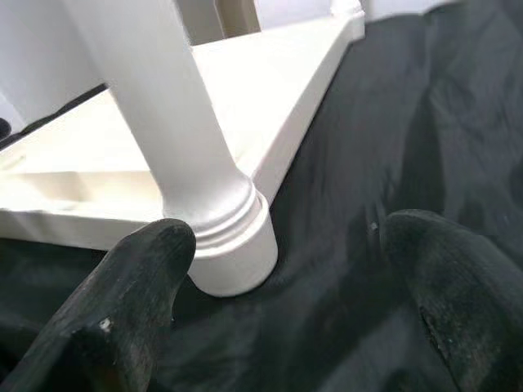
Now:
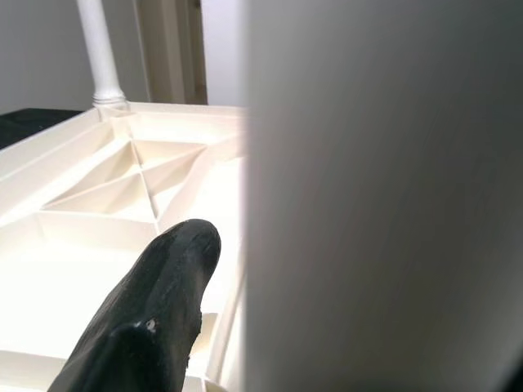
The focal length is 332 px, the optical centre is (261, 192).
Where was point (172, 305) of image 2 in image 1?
on the gripper
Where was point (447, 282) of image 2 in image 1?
out of view
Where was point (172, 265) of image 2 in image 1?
on the gripper
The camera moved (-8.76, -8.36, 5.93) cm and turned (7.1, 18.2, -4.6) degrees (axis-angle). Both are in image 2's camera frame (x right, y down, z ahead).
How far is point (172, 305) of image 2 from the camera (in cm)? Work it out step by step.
Same point in image 1: it moves with the camera, so can't triangulate
Estimated depth ≈ 6.6 cm
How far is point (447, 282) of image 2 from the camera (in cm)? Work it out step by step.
Same point in image 1: out of view, so can't triangulate
Estimated depth ≈ 6.4 cm
